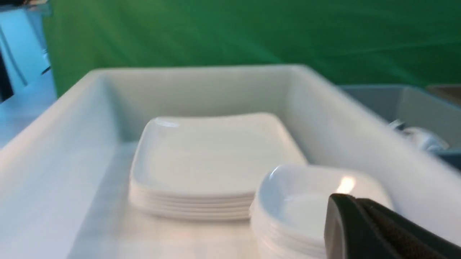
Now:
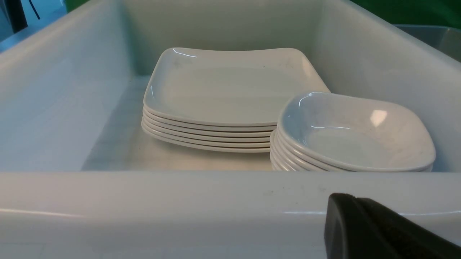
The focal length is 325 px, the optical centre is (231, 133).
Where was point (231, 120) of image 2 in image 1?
[214, 188]
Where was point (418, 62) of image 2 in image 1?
[373, 137]
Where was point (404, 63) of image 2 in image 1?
[363, 136]
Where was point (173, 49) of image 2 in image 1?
[158, 119]
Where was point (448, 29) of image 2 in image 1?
[405, 89]
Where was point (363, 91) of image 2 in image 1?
[331, 157]
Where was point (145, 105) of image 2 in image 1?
[133, 178]
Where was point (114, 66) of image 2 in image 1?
[102, 138]
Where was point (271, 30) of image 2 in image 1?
[247, 97]
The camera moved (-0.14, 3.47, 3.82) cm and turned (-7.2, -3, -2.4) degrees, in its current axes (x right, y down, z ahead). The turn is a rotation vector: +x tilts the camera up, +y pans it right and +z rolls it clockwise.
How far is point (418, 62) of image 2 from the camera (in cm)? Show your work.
Match in image 1: (373, 137)
Lens distortion: small
Corrected for the turn = (373, 137) rotated by (7.2, 3, 2.4) degrees = (395, 102)
Shift in y = 102 - 62 = 40 px
Pixels from centre = 102 - 133 = -31 px
Depth = (focal length * move down - pixels from centre * move ahead) / shift = (325 * 3.47 - (-31) * 3.82) / 40 = (1127.75 - (-118.42)) / 40 = 1246.17 / 40 = 31.2 cm
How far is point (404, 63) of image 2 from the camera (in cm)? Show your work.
Match in image 1: (363, 136)
Lens distortion: small
Corrected for the turn = (363, 136) rotated by (7.2, 3, 2.4) degrees = (385, 101)
Shift in y = 101 - 63 = 38 px
Pixels from centre = 101 - 133 = -32 px
Depth = (focal length * move down - pixels from centre * move ahead) / shift = (325 * 3.47 - (-32) * 3.82) / 38 = (1127.75 - (-122.24)) / 38 = 1249.99 / 38 = 32.9 cm
